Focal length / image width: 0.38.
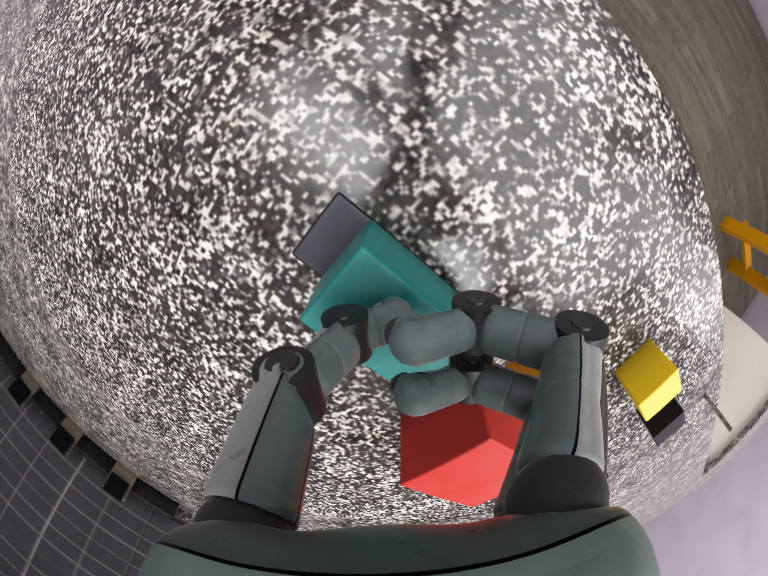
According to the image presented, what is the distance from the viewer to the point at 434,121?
0.139 meters

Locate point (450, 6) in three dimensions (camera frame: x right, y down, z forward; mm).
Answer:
(37, -156, 106)

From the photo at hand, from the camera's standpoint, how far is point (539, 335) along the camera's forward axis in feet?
0.236

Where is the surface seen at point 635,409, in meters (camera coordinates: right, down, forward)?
(0.314, 0.152, 0.247)

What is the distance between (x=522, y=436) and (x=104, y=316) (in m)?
0.371

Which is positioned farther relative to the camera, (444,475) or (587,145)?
(444,475)

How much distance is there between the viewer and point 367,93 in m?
0.133

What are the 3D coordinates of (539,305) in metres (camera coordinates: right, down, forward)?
(0.110, 0.012, 0.186)

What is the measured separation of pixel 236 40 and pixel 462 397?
0.722 ft

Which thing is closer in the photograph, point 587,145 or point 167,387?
point 587,145

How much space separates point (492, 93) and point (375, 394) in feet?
0.749

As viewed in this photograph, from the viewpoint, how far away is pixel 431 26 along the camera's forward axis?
4.45 inches

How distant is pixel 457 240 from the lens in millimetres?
169

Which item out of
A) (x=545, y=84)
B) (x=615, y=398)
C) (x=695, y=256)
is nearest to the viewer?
(x=545, y=84)

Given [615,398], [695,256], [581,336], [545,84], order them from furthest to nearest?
[615,398], [695,256], [545,84], [581,336]

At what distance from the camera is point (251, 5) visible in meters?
0.104

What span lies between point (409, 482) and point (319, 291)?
14.9 centimetres

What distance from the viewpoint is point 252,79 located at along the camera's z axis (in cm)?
12.8

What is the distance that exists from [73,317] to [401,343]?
427 mm

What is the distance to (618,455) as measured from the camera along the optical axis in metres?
0.300

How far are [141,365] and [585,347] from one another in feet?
1.228

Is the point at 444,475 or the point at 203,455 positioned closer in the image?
the point at 444,475

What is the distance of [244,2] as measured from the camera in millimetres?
102
